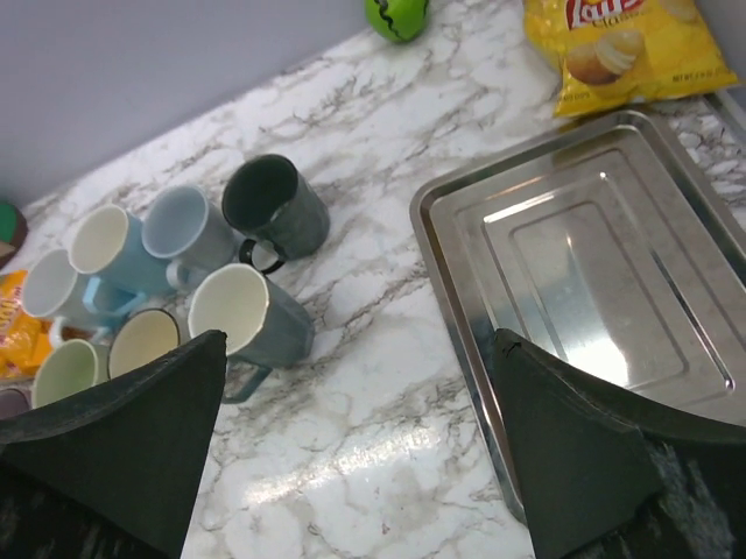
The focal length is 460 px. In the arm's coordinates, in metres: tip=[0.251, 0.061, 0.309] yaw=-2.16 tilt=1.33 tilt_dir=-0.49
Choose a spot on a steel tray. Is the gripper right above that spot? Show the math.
Steel tray: pixel (589, 241)
Going straight down, the gripper lands at: (485, 437)
Gap right in the image ≈ 0.114 m
Gap up in the image ≈ 0.168 m
Image right, in the arm's axes = (cos(yaw), sin(yaw)) = (cos(-2.16), sin(-2.16)) = (-0.556, -0.831)
Image up, in the arm's axes = (-sin(yaw), cos(yaw)) = (0.831, -0.556)
Move = gap right × image right + gap up × image up = 0.114 × (-0.556, -0.831) + 0.168 × (0.831, -0.556) = (0.076, -0.188) m
Goal = tip + move = (0.251, 0.061) + (0.076, -0.188) = (0.327, -0.127) m
Length of the move = √(0.076² + (-0.188)²) = 0.203 m
Lined up (within 0.02 m)? 0.203 ≥ 0.02, so no
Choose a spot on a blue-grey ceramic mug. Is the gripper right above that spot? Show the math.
Blue-grey ceramic mug: pixel (268, 326)
Going straight down, the gripper lands at: (485, 437)
Gap right in the image ≈ -0.156 m
Gap up in the image ≈ 0.086 m
Image right, in the arm's axes = (cos(yaw), sin(yaw)) = (cos(-2.16), sin(-2.16)) = (-0.556, -0.831)
Image up, in the arm's axes = (-sin(yaw), cos(yaw)) = (0.831, -0.556)
Move = gap right × image right + gap up × image up = -0.156 × (-0.556, -0.831) + 0.086 × (0.831, -0.556) = (0.158, 0.082) m
Goal = tip + move = (0.251, 0.061) + (0.158, 0.082) = (0.409, 0.143) m
Length of the move = √(0.158² + 0.082²) = 0.178 m
Lined up (within 0.02 m)? 0.178 ≥ 0.02, so no
